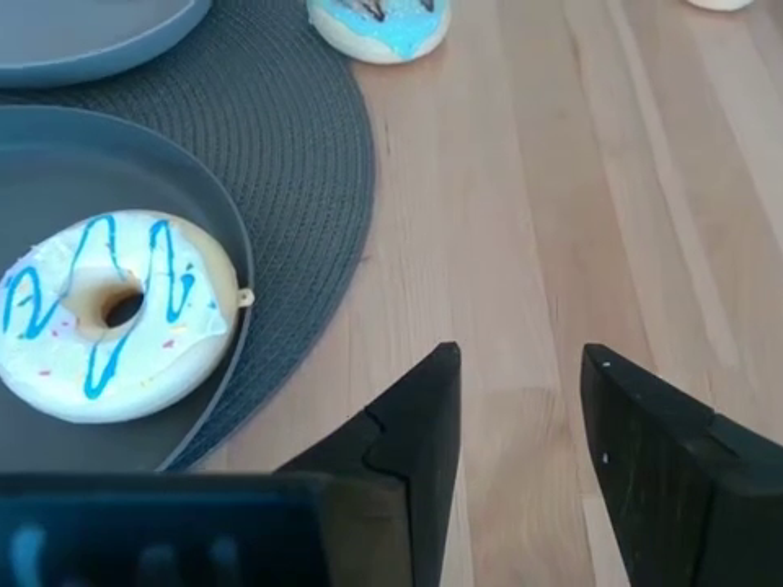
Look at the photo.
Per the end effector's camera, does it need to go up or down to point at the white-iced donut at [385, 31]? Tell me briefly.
In the picture, up.

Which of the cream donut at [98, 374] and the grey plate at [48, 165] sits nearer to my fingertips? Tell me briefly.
The cream donut is the nearer one.

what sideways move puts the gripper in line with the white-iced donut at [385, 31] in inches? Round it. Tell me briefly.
Just about 2 inches to the left.

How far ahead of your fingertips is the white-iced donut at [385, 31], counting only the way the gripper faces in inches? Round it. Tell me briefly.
9 inches ahead.

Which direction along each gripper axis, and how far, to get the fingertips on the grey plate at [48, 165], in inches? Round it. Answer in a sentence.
It's 8 inches to the left, 1 inch up and 6 inches forward in the gripper's frame.

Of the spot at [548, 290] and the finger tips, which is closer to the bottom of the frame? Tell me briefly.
The finger tips are nearer the bottom of the frame than the spot at [548, 290].

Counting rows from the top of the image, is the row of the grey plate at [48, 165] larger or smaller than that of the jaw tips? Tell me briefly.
The row number is smaller for the grey plate at [48, 165].

